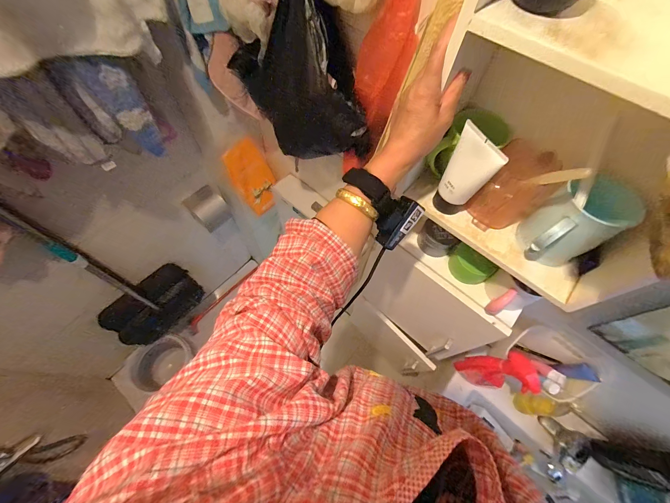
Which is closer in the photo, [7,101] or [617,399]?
[7,101]

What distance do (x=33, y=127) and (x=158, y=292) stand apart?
0.929 m

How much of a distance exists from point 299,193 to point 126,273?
790 mm

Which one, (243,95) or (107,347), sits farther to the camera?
(107,347)

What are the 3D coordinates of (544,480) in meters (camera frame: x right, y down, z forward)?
(0.512, 0.559, 0.686)

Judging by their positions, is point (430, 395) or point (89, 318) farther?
point (89, 318)

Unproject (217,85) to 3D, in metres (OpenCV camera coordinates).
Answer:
(-0.269, -0.380, 0.643)

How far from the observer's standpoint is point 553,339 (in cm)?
64.3

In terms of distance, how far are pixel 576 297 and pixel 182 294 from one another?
1.476m

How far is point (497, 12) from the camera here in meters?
0.252

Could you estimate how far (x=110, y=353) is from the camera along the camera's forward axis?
46.33 inches

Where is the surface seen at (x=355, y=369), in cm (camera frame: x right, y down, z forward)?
(2.4, 14.0, 33.5)

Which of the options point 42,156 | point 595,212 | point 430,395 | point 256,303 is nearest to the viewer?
point 256,303

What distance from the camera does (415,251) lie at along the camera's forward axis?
0.580 metres

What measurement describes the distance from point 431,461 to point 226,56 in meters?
0.737

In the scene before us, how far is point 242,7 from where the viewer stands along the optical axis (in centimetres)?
44.2

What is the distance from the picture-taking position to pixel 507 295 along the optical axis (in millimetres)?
477

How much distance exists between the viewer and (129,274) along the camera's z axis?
1137mm

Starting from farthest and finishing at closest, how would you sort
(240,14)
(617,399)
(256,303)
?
(617,399), (240,14), (256,303)

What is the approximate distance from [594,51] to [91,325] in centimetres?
156.8

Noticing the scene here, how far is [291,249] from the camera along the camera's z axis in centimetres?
31.0

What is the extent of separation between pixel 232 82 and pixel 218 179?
57.5cm

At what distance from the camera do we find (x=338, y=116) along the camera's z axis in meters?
0.543
